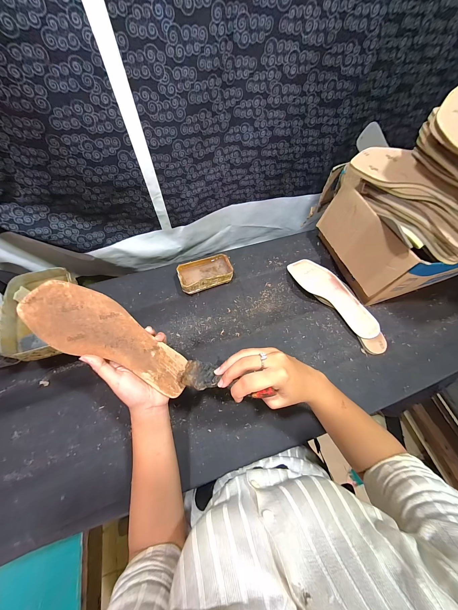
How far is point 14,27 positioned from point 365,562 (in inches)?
27.87

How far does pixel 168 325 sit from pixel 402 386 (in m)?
0.524

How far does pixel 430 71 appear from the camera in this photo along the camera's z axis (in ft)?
1.777

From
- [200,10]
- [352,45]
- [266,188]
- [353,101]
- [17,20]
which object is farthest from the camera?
[266,188]

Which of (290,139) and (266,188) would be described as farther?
(266,188)

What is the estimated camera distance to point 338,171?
20.49 inches

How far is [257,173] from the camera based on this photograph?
2.115ft

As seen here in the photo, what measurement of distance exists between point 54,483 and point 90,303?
1.088 feet

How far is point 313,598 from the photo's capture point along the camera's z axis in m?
0.169

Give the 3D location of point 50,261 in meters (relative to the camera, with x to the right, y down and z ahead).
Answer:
(-0.565, -0.139, 0.696)

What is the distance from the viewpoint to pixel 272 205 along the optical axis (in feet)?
2.502

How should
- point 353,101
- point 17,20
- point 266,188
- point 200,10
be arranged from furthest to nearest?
point 266,188 → point 353,101 → point 200,10 → point 17,20

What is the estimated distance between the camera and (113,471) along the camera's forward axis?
38.1 cm

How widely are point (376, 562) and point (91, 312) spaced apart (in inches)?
15.14

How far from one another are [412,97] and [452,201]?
446 millimetres

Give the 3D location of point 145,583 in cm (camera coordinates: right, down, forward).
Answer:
(-9.0, 30.1, 23.7)

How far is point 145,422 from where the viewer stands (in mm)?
304

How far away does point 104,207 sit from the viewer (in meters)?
0.556

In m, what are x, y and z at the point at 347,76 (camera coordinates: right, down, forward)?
(0.262, -0.507, 0.487)

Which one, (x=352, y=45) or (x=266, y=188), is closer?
(x=352, y=45)

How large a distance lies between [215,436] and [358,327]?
1.252ft

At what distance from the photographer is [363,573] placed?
0.579 ft
